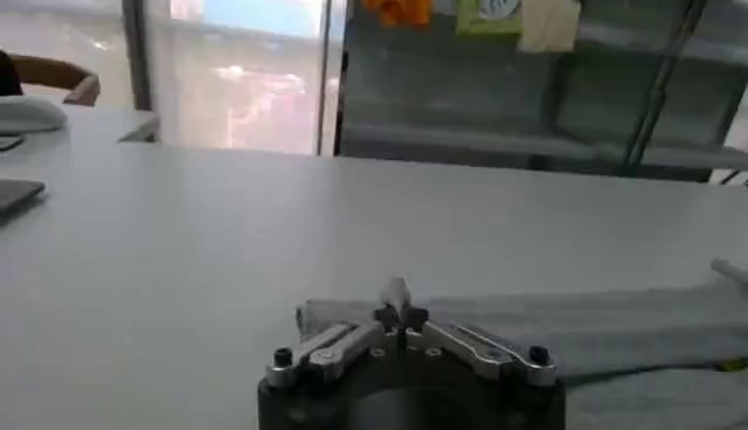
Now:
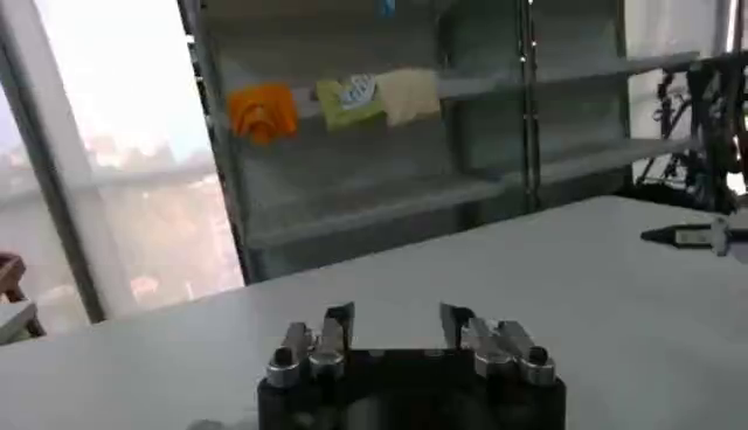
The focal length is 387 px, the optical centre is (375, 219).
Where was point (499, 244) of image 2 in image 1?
[652, 197]
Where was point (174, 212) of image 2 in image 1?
[248, 79]
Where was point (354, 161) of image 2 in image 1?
[448, 82]
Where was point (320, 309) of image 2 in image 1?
[491, 200]
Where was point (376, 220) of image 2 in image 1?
[468, 146]
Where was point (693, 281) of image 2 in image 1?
out of view
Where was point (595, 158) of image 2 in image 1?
[688, 154]
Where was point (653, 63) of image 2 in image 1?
out of view
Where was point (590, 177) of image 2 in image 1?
[666, 173]
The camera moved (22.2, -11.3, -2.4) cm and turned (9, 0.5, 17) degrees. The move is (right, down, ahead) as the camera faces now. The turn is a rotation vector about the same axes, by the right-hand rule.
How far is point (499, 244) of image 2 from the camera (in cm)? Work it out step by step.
Same point in image 1: (652, 197)
Lens distortion: small
Without the rotation = (652, 197) rotated by (-9, -0.5, -17) degrees = (634, 179)
Disparity in x = 634 - 499 = 135 px
Pixels from centre = 634 - 375 = 259 px
Depth = (focal length * move right - pixels from centre * move ahead) / disparity = (387 * 22.2 - 259 * (-2.4)) / 135 = (8591.4 - (-621.6)) / 135 = 9213 / 135 = 68.2 cm
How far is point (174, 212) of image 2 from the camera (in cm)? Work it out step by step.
Same point in image 1: (248, 79)
Lens distortion: small
Without the rotation = (248, 79) rotated by (-9, -0.5, -17) degrees = (223, 185)
Disparity in x = 223 - 174 = 49 px
Pixels from centre = 223 - 375 = -152 px
Depth = (focal length * move right - pixels from centre * move ahead) / disparity = (387 * 22.2 - (-152) * (-2.4)) / 49 = (8591.4 - 364.8) / 49 = 8226.6 / 49 = 167.9 cm
